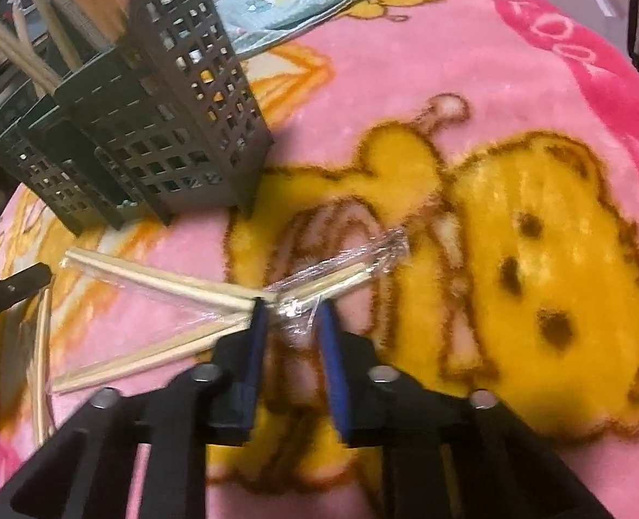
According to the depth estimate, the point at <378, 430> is 7 centimeters from the camera.
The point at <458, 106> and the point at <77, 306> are 27 centimeters apart.
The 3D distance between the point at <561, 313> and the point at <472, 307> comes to 4 centimeters.
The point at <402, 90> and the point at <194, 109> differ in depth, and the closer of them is the point at <194, 109>.
